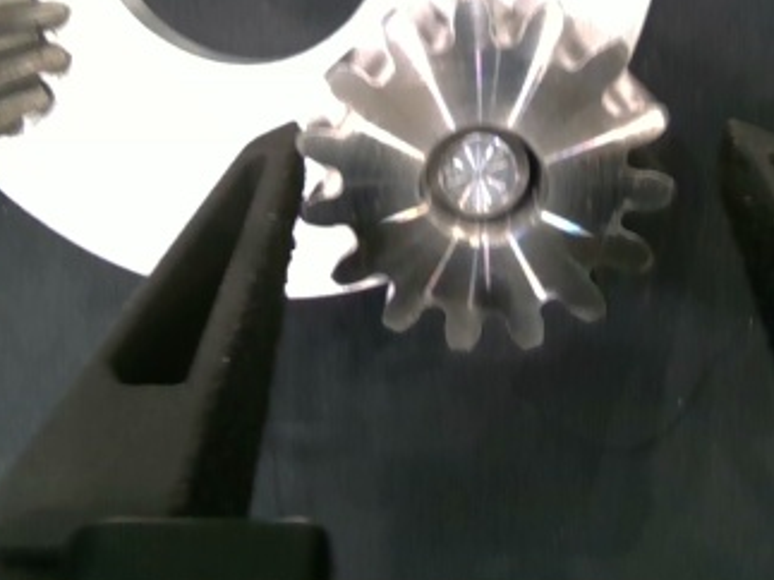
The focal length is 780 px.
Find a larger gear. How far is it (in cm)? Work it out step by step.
Pixel: (490, 130)
Opposite edges: (439, 310), (538, 2)
Span in pixels = √((538 − 439)² + (310 − 2)²) = 324 px
Real span ≈ 4.4 cm
Depth = focal length × real span ÷ span in pixels = 780 × 4.4 ÷ 324 = 10.6 cm
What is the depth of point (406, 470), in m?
0.164
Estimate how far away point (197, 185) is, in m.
0.140
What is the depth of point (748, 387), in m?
0.152
